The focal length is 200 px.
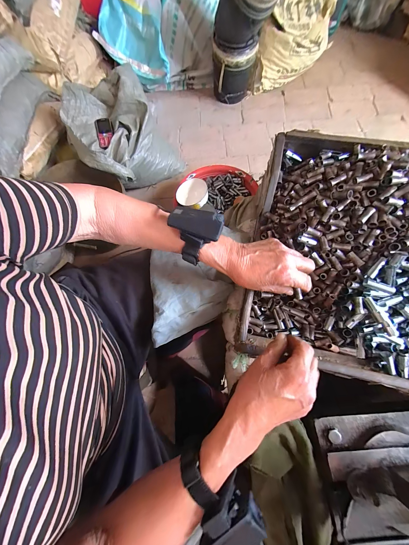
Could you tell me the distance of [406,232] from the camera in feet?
1.01

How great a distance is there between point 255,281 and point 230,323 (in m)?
0.16

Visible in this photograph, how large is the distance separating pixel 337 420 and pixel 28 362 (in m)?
0.44

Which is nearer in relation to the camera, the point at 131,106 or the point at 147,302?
the point at 147,302

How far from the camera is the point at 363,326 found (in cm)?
30.6

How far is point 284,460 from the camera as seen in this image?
31.3 cm

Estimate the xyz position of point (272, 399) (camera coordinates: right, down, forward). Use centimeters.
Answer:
(7.4, 13.9, 22.1)

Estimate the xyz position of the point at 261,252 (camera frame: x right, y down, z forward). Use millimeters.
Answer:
(80, -28, 289)

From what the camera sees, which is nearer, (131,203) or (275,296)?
(131,203)

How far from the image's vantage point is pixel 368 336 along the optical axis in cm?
30.8

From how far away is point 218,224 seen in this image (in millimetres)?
249

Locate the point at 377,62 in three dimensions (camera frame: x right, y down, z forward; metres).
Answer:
(1.003, -1.217, 1.181)

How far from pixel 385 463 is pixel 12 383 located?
0.48 meters

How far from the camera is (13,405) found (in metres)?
0.17

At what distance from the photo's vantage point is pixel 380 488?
0.29 meters

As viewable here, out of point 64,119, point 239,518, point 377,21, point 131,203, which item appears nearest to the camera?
point 239,518

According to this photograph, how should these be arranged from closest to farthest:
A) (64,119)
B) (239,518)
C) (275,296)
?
(239,518)
(275,296)
(64,119)

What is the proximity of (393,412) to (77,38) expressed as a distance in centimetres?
165.1

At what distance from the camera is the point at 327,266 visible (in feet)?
1.09

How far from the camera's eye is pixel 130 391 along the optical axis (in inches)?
14.80

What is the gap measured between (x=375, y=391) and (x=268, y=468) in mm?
327

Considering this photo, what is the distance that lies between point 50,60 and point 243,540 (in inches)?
53.96

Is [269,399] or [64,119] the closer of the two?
[269,399]
